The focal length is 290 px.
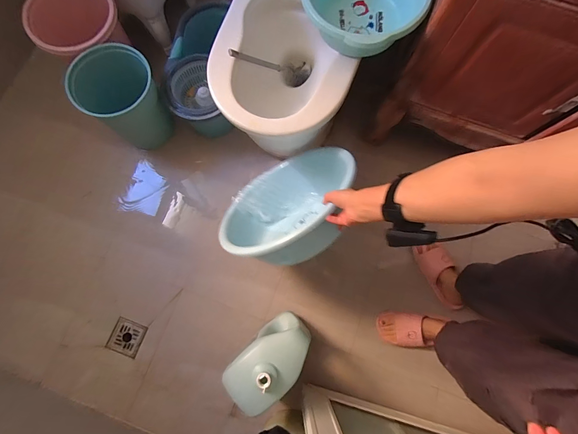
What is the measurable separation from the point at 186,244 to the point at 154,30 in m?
0.830

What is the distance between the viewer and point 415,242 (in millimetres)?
443

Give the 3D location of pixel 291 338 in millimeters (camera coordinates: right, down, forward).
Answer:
(7, 295, 703)

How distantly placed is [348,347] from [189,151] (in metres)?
0.920

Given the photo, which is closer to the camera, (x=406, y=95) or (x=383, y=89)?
(x=406, y=95)

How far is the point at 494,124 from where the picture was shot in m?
0.816

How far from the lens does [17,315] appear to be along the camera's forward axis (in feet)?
3.319

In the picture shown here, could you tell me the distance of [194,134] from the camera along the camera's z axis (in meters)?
1.130

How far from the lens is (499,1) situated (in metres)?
0.535

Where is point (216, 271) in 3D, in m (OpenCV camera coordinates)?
(-0.254, 0.190, 1.022)

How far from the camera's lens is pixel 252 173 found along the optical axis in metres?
1.109

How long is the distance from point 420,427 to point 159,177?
115.9 cm

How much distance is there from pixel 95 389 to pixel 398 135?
1.288 metres

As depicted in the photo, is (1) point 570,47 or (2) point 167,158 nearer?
(1) point 570,47

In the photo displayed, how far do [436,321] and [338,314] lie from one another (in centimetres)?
31.2

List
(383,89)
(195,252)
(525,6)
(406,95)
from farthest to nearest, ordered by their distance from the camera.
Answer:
(195,252) → (383,89) → (406,95) → (525,6)

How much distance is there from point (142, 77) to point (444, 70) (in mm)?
844

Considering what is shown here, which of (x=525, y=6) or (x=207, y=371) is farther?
(x=207, y=371)

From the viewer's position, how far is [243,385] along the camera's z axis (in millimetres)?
642

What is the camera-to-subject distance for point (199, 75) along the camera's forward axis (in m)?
1.018

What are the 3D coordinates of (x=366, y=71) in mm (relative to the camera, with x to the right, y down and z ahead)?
(229, -430, 856)

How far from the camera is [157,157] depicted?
109.2 cm

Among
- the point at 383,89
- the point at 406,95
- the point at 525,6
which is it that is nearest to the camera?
the point at 525,6
